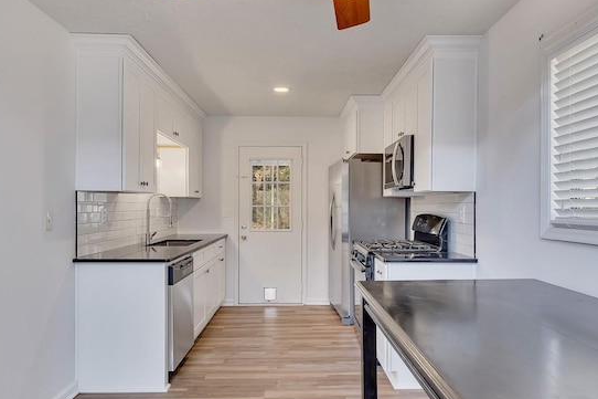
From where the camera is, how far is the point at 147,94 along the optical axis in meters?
3.10

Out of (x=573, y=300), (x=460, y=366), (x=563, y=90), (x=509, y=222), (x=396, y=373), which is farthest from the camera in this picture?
(x=396, y=373)

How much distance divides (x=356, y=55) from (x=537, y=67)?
1.28 metres

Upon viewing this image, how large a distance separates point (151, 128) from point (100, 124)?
569 mm

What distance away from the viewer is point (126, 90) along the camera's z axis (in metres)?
2.72

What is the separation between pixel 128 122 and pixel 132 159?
28 cm

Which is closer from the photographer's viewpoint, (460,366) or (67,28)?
(460,366)

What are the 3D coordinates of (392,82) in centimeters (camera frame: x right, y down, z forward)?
(87, -108, 345)

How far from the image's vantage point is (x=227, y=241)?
487cm

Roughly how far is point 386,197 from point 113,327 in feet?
9.06

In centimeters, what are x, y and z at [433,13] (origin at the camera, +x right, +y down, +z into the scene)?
(81, -111, 224)

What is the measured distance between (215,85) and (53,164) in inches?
67.3

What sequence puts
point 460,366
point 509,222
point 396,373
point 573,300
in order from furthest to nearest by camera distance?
point 396,373 → point 509,222 → point 573,300 → point 460,366

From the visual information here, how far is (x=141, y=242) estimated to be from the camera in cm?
370

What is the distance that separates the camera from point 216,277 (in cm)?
426

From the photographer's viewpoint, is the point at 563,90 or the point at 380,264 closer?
the point at 563,90

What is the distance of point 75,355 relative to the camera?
256 cm

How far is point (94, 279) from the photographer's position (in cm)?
259

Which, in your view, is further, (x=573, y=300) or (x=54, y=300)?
(x=54, y=300)

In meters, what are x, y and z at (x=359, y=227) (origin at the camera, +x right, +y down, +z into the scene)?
(0.63, 0.29, 3.88)

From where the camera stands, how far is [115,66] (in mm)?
2653

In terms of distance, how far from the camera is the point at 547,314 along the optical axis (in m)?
1.27

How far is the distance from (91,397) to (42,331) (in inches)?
24.9
